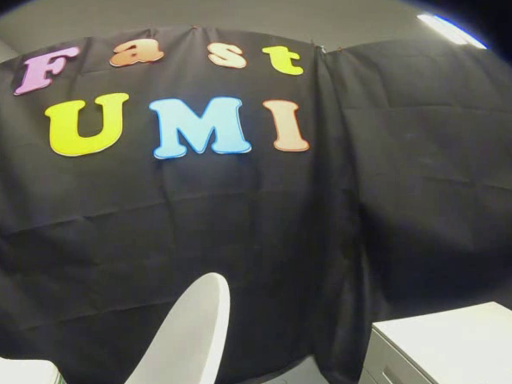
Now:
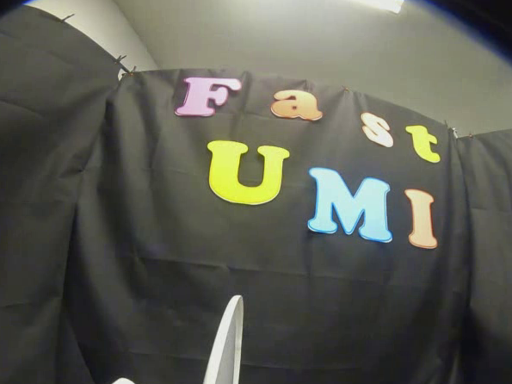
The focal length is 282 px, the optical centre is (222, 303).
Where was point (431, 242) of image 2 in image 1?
[301, 145]
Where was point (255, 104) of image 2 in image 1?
[93, 63]
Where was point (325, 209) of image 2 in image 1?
[171, 136]
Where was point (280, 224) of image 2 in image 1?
[127, 162]
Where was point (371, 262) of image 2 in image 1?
[234, 174]
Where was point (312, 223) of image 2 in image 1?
[159, 151]
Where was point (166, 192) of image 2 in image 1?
[10, 166]
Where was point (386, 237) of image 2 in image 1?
[245, 147]
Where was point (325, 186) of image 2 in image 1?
[167, 114]
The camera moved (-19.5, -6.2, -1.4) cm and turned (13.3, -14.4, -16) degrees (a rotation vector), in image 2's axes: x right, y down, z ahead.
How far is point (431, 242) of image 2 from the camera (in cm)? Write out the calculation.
Match in image 1: (301, 145)
Lens distortion: too large to triangulate
Depth by eye ≈ 98.6 cm
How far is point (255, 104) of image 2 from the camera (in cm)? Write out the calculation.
Match in image 1: (93, 63)
Lens distortion: too large to triangulate
Depth by eye ≈ 100.9 cm
